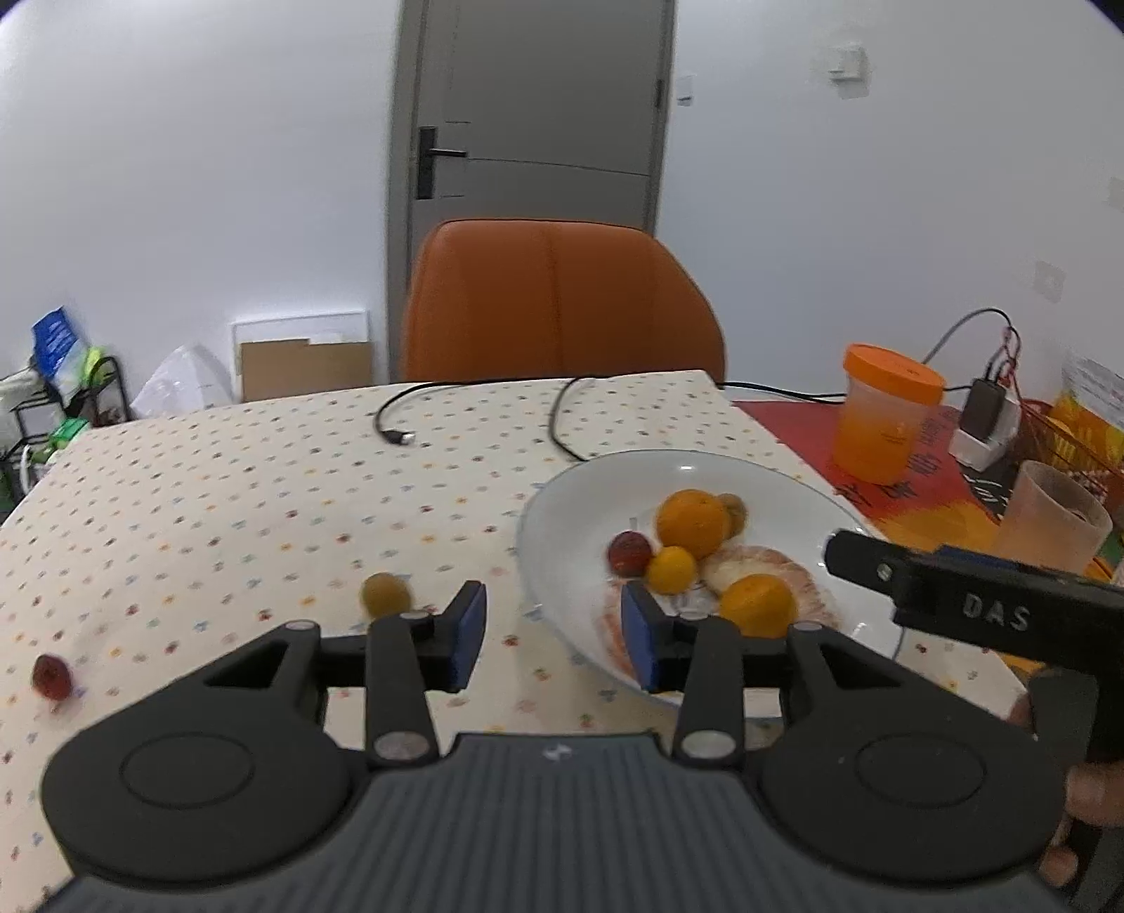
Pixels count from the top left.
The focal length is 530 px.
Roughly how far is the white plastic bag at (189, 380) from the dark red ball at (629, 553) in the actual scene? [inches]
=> 60.2 in
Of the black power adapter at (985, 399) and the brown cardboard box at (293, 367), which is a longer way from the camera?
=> the brown cardboard box
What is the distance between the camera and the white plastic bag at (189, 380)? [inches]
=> 49.5 in
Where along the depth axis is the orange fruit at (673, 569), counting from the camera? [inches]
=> 10.3 in
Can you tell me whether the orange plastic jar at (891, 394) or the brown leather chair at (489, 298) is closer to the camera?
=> the orange plastic jar
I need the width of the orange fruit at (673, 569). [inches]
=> 1.0 in
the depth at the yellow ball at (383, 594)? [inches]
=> 9.3 in
